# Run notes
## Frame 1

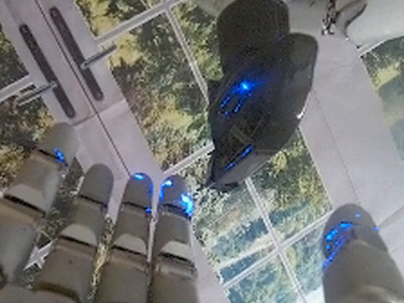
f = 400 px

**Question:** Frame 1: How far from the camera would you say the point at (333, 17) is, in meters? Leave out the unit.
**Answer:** 0.226

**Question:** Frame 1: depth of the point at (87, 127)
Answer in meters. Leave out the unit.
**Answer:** 0.574

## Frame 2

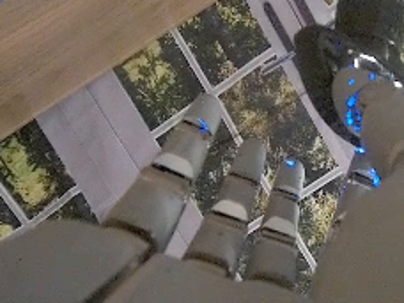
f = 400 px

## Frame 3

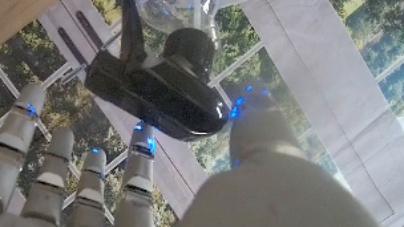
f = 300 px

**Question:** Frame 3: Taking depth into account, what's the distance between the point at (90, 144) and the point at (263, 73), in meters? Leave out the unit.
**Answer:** 0.371

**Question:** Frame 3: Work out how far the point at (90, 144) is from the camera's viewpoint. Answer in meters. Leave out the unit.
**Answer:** 0.565

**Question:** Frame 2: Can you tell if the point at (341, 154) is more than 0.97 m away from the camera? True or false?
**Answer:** false

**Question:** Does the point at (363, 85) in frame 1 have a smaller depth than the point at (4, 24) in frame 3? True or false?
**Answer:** false

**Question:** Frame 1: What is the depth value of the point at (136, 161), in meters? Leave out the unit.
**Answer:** 0.595

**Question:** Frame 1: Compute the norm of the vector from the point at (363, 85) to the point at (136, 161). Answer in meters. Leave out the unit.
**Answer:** 0.397

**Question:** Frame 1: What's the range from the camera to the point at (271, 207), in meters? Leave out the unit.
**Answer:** 0.657

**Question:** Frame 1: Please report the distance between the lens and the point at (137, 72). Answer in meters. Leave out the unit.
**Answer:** 0.598

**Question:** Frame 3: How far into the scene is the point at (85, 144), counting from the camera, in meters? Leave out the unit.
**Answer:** 0.562

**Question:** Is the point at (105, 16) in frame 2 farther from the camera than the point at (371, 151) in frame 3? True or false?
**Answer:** false

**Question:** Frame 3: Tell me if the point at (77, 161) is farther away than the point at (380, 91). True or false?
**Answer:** false

